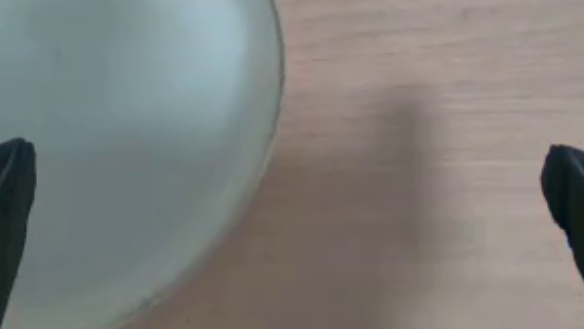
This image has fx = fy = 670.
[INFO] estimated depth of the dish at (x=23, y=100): 7.1 inches
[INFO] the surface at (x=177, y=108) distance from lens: 7.1 inches
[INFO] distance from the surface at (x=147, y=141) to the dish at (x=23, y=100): 1.5 inches
